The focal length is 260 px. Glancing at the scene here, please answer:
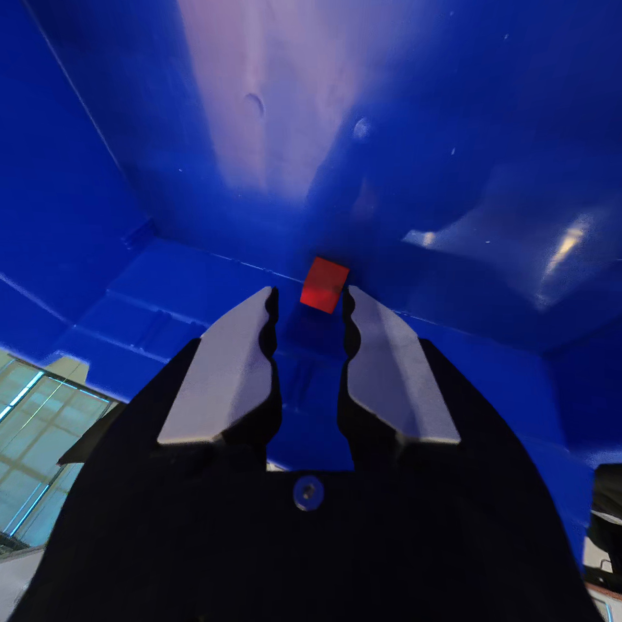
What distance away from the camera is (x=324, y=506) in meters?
0.047

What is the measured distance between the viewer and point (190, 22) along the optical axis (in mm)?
83

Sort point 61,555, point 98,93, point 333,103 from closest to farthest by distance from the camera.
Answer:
point 61,555
point 333,103
point 98,93

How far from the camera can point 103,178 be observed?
13.9 centimetres

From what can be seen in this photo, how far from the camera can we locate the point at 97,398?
4.624 meters

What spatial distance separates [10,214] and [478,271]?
207 mm

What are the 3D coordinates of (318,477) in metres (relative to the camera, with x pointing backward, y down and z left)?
(-0.051, 0.033, -0.001)

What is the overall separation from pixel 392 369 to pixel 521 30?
0.301 ft

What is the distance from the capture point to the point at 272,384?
74 millimetres

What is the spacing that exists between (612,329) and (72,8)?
25.2 centimetres

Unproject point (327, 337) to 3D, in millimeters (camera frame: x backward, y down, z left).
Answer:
(-154, 16, -9)

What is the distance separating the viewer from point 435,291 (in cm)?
14.0

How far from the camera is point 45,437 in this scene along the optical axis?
13.844 feet

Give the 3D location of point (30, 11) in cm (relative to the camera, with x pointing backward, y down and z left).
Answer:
(-9.6, -11.0, 10.3)

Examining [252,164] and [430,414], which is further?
[252,164]

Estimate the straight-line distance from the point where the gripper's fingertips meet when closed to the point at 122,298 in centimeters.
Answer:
11.9

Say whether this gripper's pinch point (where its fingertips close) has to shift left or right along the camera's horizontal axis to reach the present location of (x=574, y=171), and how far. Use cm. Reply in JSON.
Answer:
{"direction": "right", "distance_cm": 8.2}

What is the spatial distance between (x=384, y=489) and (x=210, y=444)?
3.9cm

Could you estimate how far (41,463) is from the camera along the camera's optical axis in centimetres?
403.8

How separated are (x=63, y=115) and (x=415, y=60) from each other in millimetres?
145

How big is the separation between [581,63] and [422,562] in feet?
0.375

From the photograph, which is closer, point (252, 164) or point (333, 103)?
point (333, 103)

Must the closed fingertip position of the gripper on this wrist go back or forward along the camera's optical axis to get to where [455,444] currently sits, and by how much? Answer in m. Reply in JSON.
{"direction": "back", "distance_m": 0.082}

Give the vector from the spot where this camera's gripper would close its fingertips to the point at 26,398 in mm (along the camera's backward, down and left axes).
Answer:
(-4275, 1494, 4817)

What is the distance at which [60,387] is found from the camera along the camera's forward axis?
4.610 m

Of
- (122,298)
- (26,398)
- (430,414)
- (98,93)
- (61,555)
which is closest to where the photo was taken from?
(61,555)
